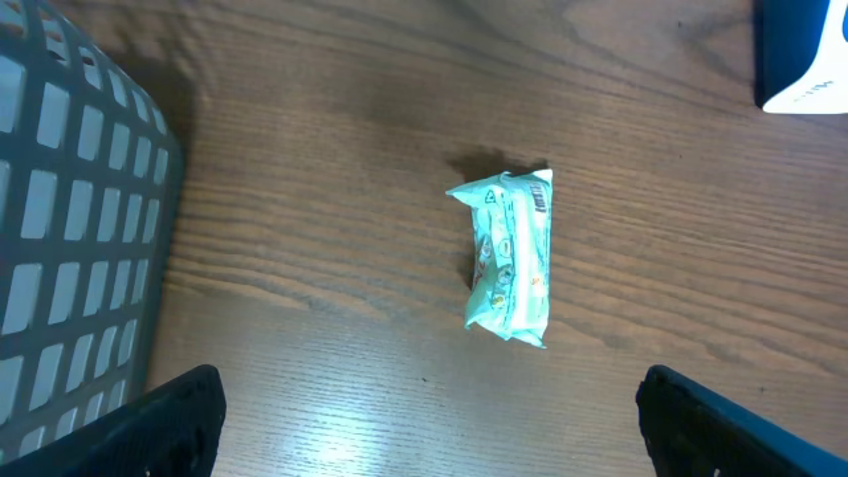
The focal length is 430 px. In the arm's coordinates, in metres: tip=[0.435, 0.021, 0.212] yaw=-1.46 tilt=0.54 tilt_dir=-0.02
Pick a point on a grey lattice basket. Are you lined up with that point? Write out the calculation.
Grey lattice basket: at (66, 265)
Going straight down, the gripper lands at: (401, 310)
Gap right in the image ≈ -0.148 m
Gap up in the image ≈ 0.030 m
Image right, in the arm's axes = (cos(yaw), sin(yaw)) = (cos(-1.46), sin(-1.46)) = (0.111, -0.994)
Image up, in the arm's axes = (-sin(yaw), cos(yaw)) = (0.994, 0.111)
Move = gap right × image right + gap up × image up = -0.148 × (0.111, -0.994) + 0.030 × (0.994, 0.111) = (0.013, 0.150) m
Goal = tip + move = (0.435, 0.021) + (0.013, 0.150) = (0.448, 0.171) m
Distance to move = √(0.013² + 0.150²) = 0.151 m
Lined up (within 0.02 m)? 0.151 ≥ 0.02, so no
